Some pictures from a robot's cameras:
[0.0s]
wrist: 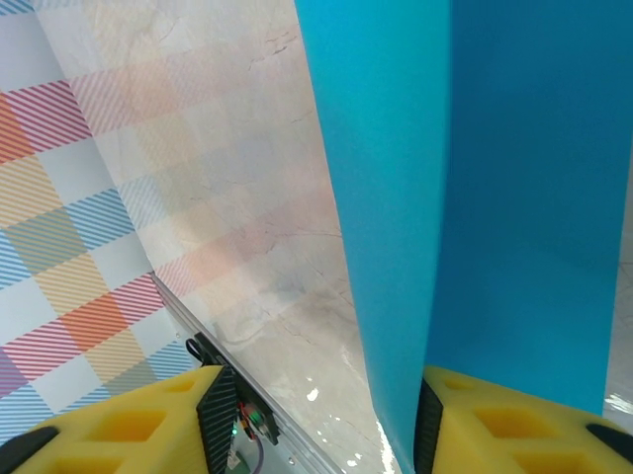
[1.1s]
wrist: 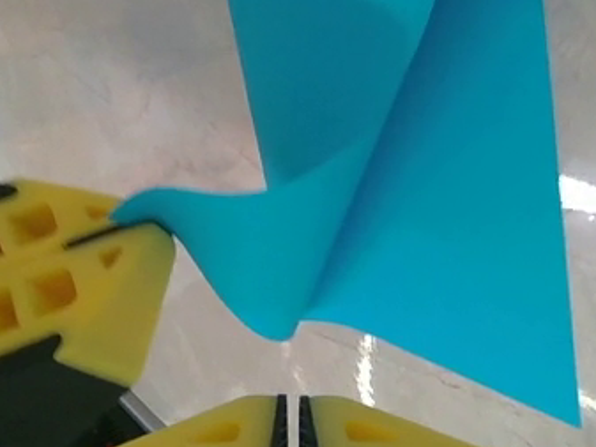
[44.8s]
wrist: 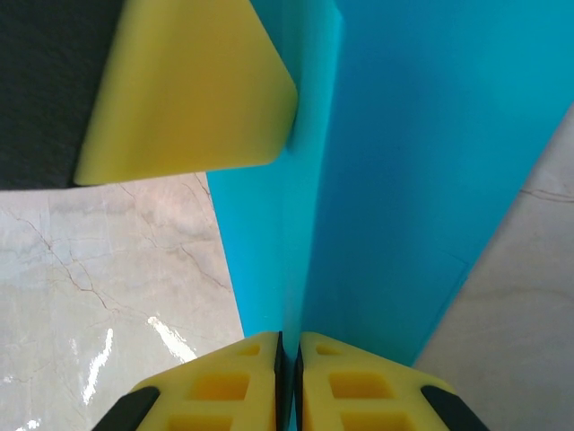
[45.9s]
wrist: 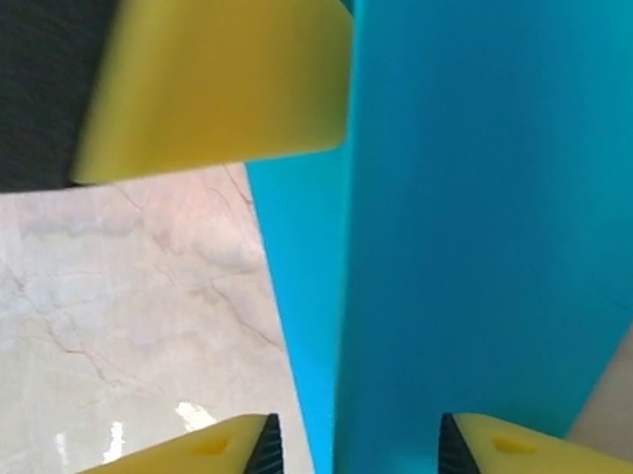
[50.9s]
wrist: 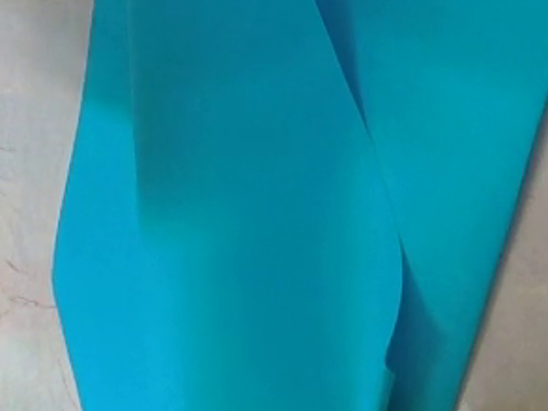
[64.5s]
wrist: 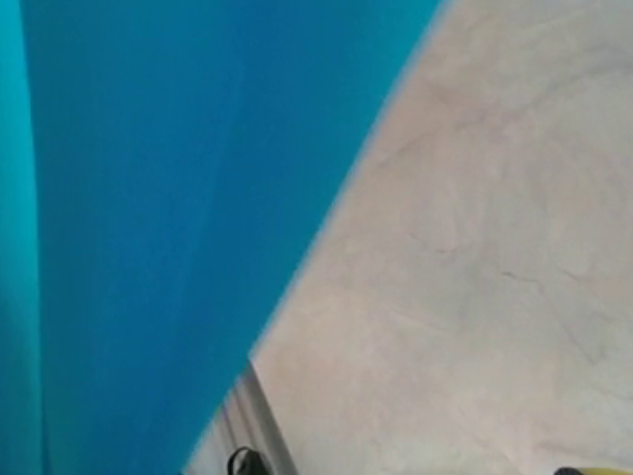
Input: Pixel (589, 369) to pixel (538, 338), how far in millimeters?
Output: 37 millimeters
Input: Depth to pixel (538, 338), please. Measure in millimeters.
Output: About 383 millimeters from the camera.
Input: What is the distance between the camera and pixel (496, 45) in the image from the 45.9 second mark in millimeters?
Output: It's about 92 millimeters away.
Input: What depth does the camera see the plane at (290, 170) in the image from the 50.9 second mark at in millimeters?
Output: Estimated at 95 millimeters.
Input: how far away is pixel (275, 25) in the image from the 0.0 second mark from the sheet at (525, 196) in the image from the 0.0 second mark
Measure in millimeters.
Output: Estimated: 108 millimeters.
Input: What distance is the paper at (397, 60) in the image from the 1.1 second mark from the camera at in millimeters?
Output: The camera is 154 millimeters from the paper at (397, 60) in the image from the 1.1 second mark.
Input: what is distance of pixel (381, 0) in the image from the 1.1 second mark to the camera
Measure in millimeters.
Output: Somewhere near 150 millimeters.
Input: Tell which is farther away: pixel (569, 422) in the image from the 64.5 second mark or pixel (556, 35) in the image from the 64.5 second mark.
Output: The farther one is pixel (556, 35) in the image from the 64.5 second mark.
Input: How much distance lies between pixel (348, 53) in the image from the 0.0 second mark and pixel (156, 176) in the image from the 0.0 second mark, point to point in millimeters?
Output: It's about 308 millimeters.
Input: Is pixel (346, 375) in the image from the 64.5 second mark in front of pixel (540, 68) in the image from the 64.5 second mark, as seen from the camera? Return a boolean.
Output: False
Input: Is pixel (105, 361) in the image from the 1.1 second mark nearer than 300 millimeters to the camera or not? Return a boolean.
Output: True
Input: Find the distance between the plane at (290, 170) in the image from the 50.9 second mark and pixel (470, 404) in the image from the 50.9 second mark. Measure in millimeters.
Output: roughly 36 millimeters
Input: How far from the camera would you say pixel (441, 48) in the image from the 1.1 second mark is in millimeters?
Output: 143 millimeters or so.
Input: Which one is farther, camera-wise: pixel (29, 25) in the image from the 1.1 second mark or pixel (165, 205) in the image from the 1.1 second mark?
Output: Pixel (29, 25) in the image from the 1.1 second mark is further.
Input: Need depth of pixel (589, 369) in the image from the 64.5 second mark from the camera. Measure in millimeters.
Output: Depth: 349 millimeters.
